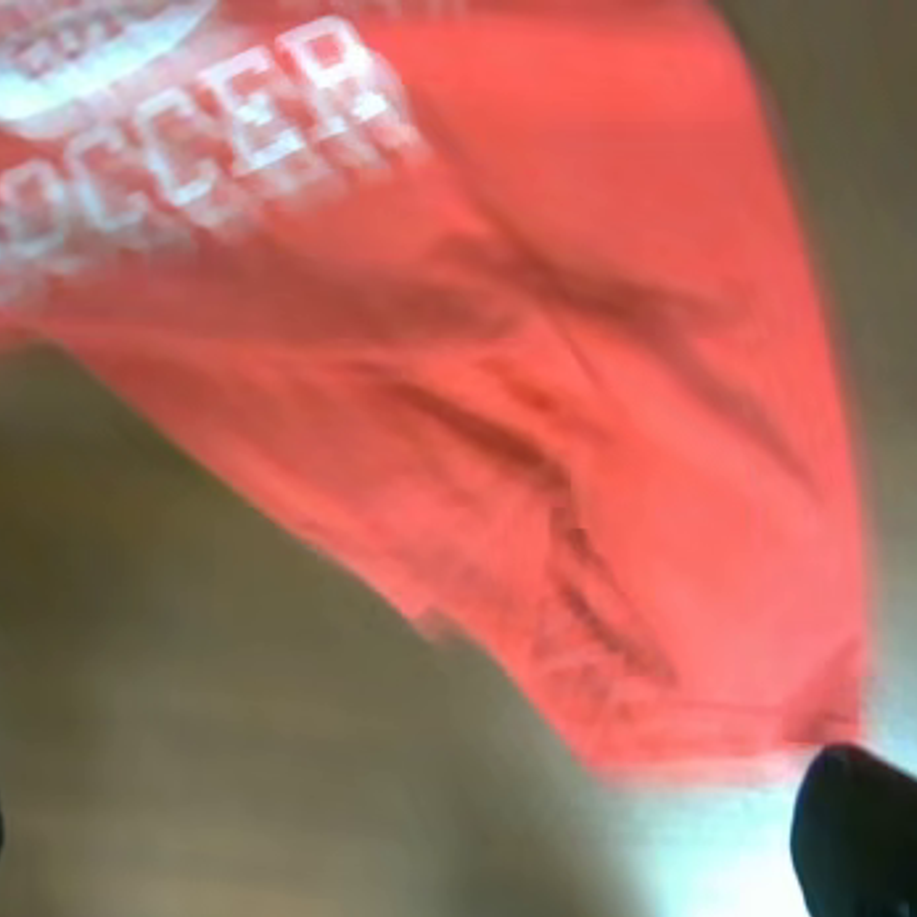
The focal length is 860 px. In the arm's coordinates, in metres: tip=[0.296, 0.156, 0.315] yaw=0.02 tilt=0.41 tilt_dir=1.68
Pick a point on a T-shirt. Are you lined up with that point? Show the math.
T-shirt: pixel (392, 225)
Where the gripper would land: (424, 526)
Offset right in the image ≈ -0.017 m
Offset up in the image ≈ 0.148 m
Image right, in the arm's axes = (cos(yaw), sin(yaw)) = (cos(0.02), sin(0.02)) = (1.000, 0.020)
Image up, in the arm's axes = (-sin(yaw), cos(yaw)) = (-0.020, 1.000)
Move = offset right · image right + offset up · image up = -0.017 · (1.000, 0.020) + 0.148 · (-0.020, 1.000) = (-0.020, 0.148) m
Goal = tip + move = (0.296, 0.156) + (-0.020, 0.148) = (0.276, 0.304) m
Distance to move = √((-0.020)² + 0.148²) = 0.149 m
Lined up (within 0.02 m)? 0.149 ≥ 0.02, so no
